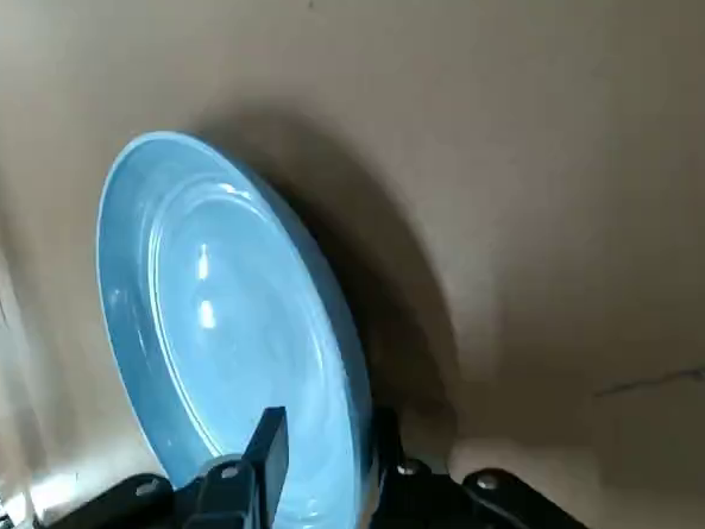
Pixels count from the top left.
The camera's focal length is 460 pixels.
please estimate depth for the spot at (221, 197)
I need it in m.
0.203 m

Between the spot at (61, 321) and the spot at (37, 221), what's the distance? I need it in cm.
8.9 cm

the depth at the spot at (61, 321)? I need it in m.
0.409 m

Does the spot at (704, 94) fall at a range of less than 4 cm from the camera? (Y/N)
N

